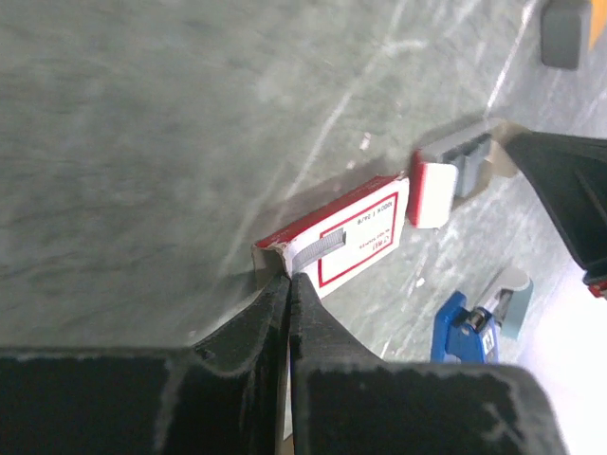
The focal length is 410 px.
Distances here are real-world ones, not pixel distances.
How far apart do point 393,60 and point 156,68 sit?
3.68 inches

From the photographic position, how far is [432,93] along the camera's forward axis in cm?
18.1

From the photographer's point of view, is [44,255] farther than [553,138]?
No

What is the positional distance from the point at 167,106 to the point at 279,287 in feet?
0.190

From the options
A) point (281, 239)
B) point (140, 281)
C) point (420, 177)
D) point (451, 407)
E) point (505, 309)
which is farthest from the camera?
point (505, 309)

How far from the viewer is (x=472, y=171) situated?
0.707 feet

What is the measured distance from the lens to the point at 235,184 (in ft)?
0.413

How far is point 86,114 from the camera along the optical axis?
9.0 centimetres

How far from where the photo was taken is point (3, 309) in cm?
9.4

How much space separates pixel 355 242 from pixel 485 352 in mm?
200

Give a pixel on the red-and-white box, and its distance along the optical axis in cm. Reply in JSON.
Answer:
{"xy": [349, 232], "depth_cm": 15.4}

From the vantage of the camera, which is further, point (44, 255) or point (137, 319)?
point (137, 319)

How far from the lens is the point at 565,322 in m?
0.749

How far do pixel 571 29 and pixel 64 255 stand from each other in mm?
267

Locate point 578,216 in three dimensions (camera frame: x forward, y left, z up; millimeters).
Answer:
(213, -145, 6)

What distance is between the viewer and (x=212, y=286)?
0.448 feet

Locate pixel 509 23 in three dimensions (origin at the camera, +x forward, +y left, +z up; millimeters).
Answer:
(206, -105, 104)

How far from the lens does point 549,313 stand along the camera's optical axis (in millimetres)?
768
